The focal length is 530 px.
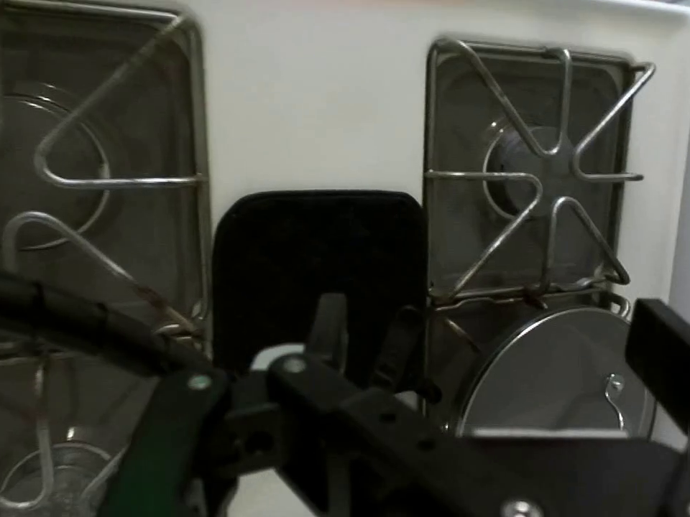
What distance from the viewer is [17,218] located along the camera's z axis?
0.336 metres

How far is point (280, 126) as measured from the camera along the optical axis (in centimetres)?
37.6

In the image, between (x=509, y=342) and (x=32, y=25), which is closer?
(x=32, y=25)

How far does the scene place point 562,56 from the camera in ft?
1.422

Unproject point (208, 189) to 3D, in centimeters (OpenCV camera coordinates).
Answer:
(-9.4, -4.8, 37.2)

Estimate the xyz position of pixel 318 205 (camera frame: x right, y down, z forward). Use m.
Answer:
(-0.019, -0.040, 0.393)

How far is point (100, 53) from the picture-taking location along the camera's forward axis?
1.097 feet

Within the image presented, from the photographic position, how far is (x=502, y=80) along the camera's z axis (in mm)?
423

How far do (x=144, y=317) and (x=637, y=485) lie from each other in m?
0.347

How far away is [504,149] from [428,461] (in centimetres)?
39.9

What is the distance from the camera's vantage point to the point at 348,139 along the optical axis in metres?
0.394

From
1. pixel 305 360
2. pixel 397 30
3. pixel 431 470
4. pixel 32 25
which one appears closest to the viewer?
pixel 431 470

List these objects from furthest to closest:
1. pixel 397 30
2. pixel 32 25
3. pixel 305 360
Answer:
pixel 397 30 > pixel 32 25 > pixel 305 360

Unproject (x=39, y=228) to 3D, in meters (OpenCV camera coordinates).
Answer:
(-0.188, -0.018, 0.343)

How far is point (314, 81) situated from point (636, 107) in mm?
311

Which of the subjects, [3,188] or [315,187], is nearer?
[3,188]

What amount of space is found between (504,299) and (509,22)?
235 millimetres

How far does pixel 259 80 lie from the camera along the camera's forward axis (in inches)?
14.37

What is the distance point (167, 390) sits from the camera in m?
0.107

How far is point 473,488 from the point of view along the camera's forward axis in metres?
0.073

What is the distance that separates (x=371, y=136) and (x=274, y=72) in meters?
0.083

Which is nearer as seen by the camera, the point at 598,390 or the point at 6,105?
the point at 6,105

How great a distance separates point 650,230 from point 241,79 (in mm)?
419
